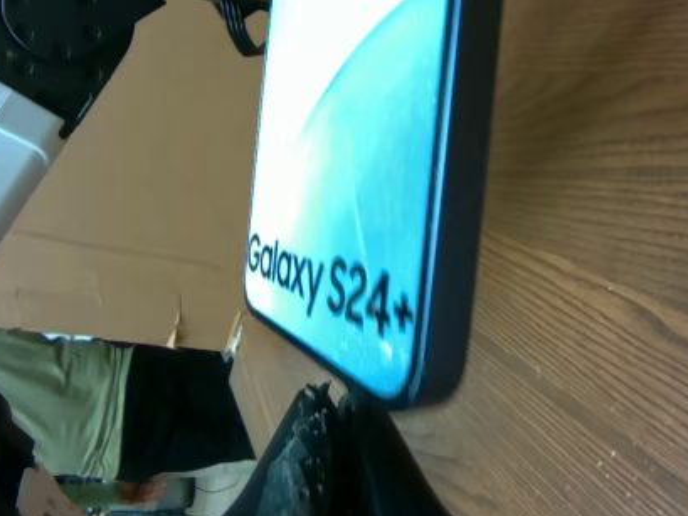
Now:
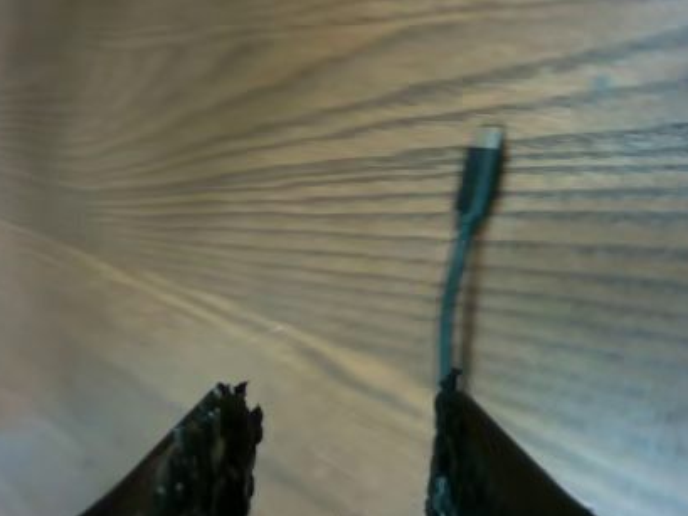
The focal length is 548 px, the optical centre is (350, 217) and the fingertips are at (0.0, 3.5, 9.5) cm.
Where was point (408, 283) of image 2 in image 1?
out of view
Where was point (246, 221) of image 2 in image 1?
[610, 203]
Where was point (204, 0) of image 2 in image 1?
[630, 43]
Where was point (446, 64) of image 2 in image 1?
out of view
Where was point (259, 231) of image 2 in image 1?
[620, 212]
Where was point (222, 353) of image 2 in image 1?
[548, 301]
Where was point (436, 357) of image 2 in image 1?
out of view
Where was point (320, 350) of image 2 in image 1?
[650, 308]
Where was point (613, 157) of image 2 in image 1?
out of view
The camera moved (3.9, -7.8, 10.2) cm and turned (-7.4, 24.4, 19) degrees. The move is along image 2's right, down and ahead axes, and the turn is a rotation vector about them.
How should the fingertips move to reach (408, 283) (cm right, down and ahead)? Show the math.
Match in image 1: out of view, so can't triangulate
Depth ≈ 19.2 cm
Right of the camera = (x - centre x) · depth / focal length = (408 - 350) · 19.2 / 548 = 2.0 cm
Down from the camera = (y - centre y) · depth / focal length = (283 - 217) · 19.2 / 548 = 2.3 cm
Offset = (right, down, depth) - fingertips = (2.0, 2.3, 19.2) - (0.0, 3.5, 9.5) = (2.0, -1.2, 9.7) cm
Would the fingertips close on that exact spot? no
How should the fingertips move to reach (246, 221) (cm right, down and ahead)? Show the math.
Match in image 1: (610, 203)
Lens distortion: small
With the camera's turn undone = (610, 203) rotated by (7.4, -24.4, -19) degrees = (337, 95)
Disparity in y = 95 - 221 = -126 px
Pixels from centre = 95 - 217 = -122 px
Depth = (focal length · move down - pixels from centre · move ahead) / disparity = (548 · (-7.8) - (-122) · 10.2) / (-126) = (-4274.4 - (-1244.4)) / (-126) = -3030 / (-126) = 24.0 cm
Right of the camera = (x - centre x) · depth / focal length = (246 - 350) · 24.0 / 548 = -4.6 cm
Down from the camera = (y - centre y) · depth / focal length = (221 - 217) · 24.0 / 548 = 0.2 cm
Offset = (right, down, depth) - fingertips = (-4.6, 0.2, 24.0) - (0.0, 3.5, 9.5) = (-4.6, -3.3, 14.5) cm
Would the fingertips close on that exact spot? no
